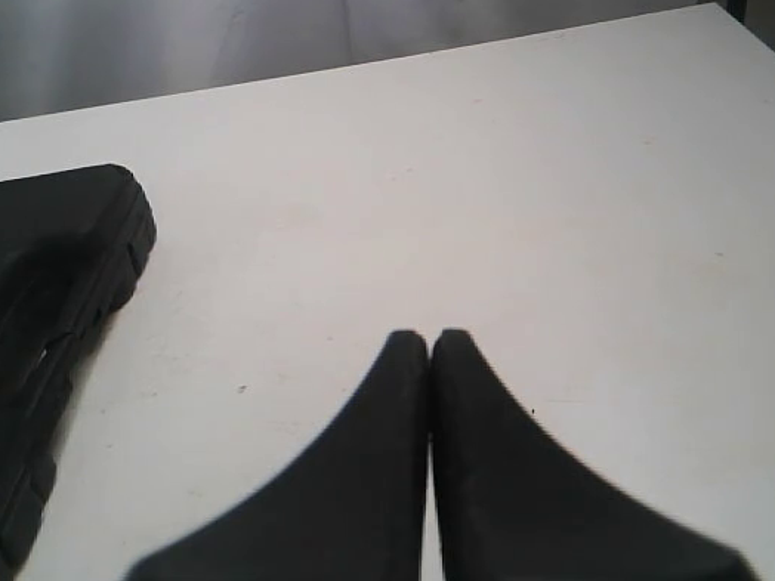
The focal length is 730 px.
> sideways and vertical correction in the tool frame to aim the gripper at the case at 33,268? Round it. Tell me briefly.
Go 21 centimeters to the left and 9 centimeters down.
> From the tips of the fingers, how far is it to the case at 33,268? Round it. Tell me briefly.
It measures 35 centimeters.
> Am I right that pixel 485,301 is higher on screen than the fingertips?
Yes.
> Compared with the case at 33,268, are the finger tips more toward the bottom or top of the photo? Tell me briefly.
The finger tips are nearer the bottom of the photo than the case at 33,268.
